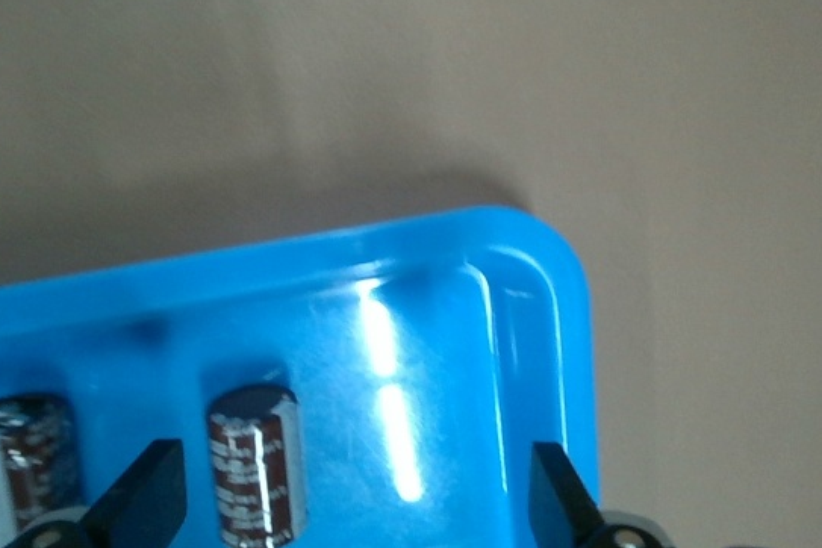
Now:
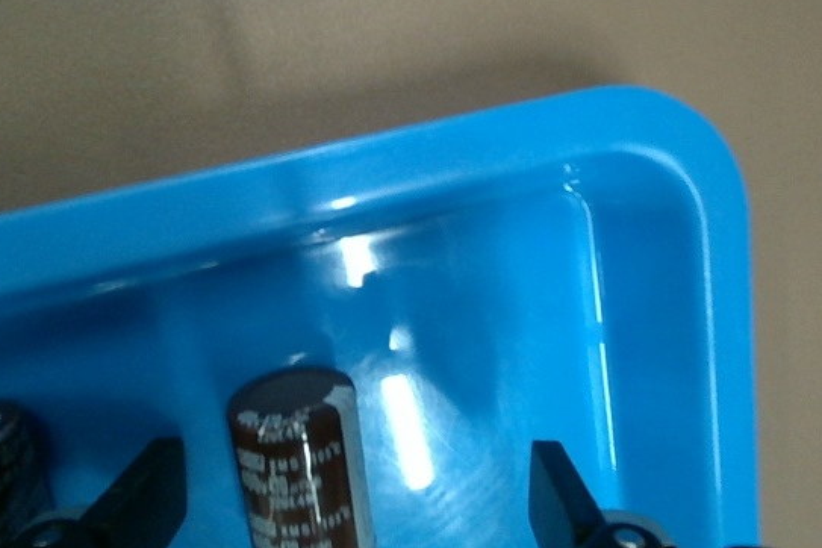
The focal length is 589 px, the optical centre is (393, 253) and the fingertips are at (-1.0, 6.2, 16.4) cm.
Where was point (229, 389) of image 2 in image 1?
[210, 396]
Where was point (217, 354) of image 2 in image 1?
[204, 370]
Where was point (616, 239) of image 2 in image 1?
[506, 307]
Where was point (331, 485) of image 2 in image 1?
[273, 470]
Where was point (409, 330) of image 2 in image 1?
[346, 362]
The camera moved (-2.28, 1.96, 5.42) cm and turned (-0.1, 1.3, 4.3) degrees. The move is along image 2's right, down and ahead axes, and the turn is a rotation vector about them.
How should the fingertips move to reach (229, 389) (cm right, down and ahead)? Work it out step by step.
Match in image 1: (210, 396)
Lens distortion: small, but the parallax is too slight for a reliable depth
Depth by eye ≈ 14.7 cm
Right of the camera = (x − centre x) × depth ÷ focal length = (229 − 393) × 14.7 ÷ 589 = -4.1 cm
Down from the camera = (y − centre y) × depth ÷ focal length = (389 − 253) × 14.7 ÷ 589 = 3.4 cm
From the fingertips = (right, down, depth) − fingertips = (-4.1, 3.4, 14.7) − (-1.0, 6.2, 16.4) = (-3.1, -2.8, -1.7) cm
Between the fingers? no
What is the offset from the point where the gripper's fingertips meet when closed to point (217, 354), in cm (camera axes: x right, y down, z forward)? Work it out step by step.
Match in image 1: (204, 370)
Lens distortion: small
Without the rotation = (204, 370) rotated by (0.1, -1.3, -4.3) degrees = (199, 384)
Shift in y = 384 − 354 = 30 px
Pixels from centre = 384 − 253 = 131 px
Depth = (focal length × move down − pixels from centre × move ahead) ÷ shift = (589 × 1.96 − 131 × 5.42) ÷ 30 = (1154.44 − 710.02) ÷ 30 = 444.42 ÷ 30 = 14.8 cm
Right of the camera = (x − centre x) × depth ÷ focal length = (217 − 393) × 14.8 ÷ 589 = -4.4 cm
Down from the camera = (y − centre y) × depth ÷ focal length = (354 − 253) × 14.8 ÷ 589 = 2.5 cm
From the fingertips = (right, down, depth) − fingertips = (-4.4, 2.5, 14.8) − (-1.0, 6.2, 16.4) = (-3.4, -3.7, -1.6) cm
Between the fingers? no
